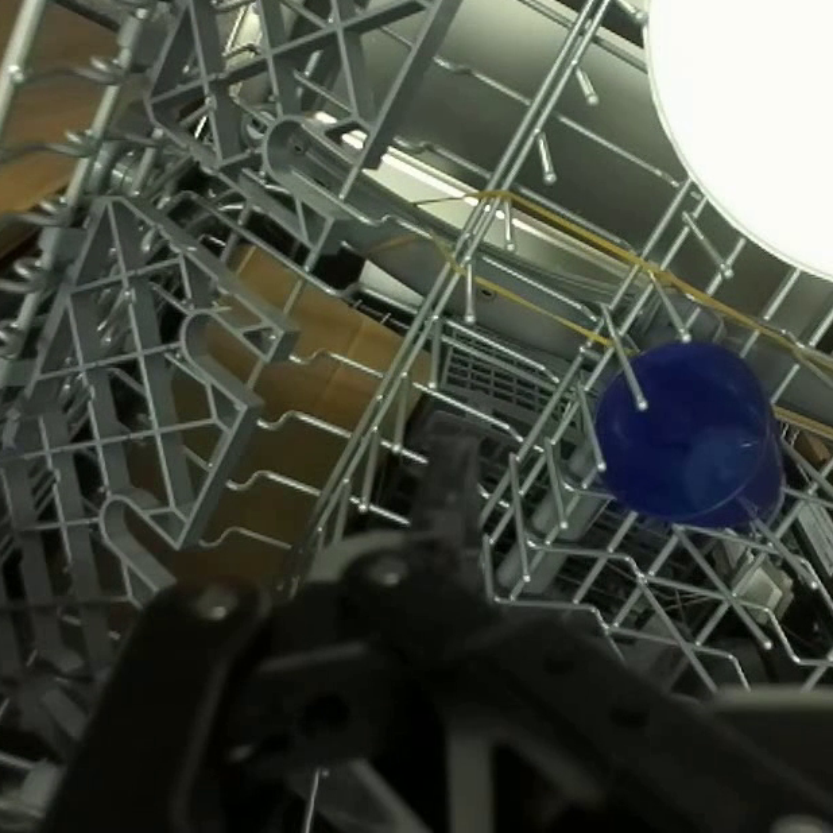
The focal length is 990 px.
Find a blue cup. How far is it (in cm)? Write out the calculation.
Location: (689, 436)
Endpoints: (674, 342), (699, 527)
Apparent size = sqrt((699 - 674)^2 + (527 - 342)^2) = 187 px
Real size: about 7.7 cm
Depth = focal length * real size / apparent size = 990 * 7.7 / 187 = 40.8 cm
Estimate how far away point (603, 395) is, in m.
0.421
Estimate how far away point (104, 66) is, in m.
0.295
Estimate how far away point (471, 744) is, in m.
0.095
